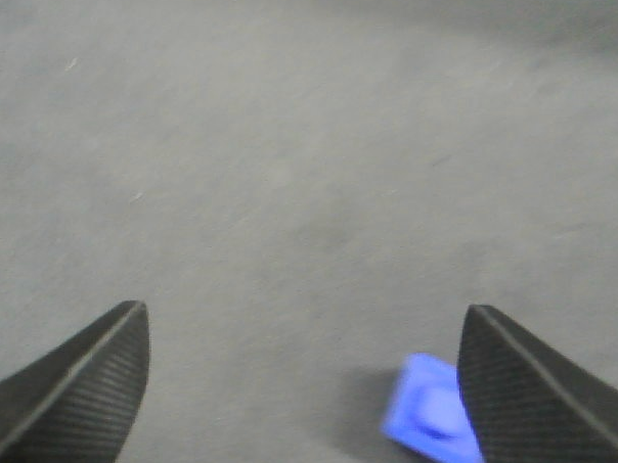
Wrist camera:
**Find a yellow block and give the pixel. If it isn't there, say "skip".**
skip

**Is the point at [25, 330] nearer the camera than the point at [288, 397], or is it the reverse?**
the point at [288, 397]

